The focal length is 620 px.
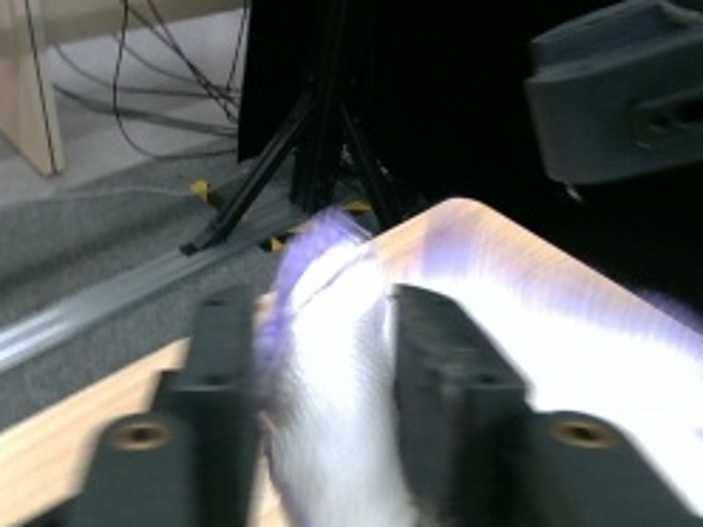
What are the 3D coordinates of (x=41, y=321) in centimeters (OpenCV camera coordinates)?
(-58.8, 10.9, 110.0)

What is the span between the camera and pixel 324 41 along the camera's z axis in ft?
4.062

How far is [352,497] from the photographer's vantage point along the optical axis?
9.1 centimetres

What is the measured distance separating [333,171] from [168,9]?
569mm

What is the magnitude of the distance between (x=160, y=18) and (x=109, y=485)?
160.2 cm

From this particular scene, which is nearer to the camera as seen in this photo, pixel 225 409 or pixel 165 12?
pixel 225 409

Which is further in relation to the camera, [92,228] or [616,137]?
[92,228]

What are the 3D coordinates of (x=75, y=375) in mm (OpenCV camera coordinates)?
(-498, 202, 1050)

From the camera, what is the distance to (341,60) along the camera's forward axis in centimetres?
125.1

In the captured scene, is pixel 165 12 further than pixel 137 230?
Yes

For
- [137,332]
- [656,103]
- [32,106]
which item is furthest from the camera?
[32,106]

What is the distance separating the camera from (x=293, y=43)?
49.87 inches

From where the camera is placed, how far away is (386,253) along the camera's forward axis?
18.57 inches

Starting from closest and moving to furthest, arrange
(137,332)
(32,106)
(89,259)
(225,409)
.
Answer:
(225,409), (137,332), (89,259), (32,106)

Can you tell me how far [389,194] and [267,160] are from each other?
0.283m

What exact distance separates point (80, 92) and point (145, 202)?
1.886 feet

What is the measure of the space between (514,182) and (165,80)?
1.200m

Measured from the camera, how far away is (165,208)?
144.6 cm

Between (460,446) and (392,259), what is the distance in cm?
39.2

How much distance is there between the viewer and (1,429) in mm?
941

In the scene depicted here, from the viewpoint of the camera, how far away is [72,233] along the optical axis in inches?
51.90

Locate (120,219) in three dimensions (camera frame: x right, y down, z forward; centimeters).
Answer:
(-53.7, -10.3, 138.2)

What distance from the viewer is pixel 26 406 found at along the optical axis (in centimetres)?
98.1
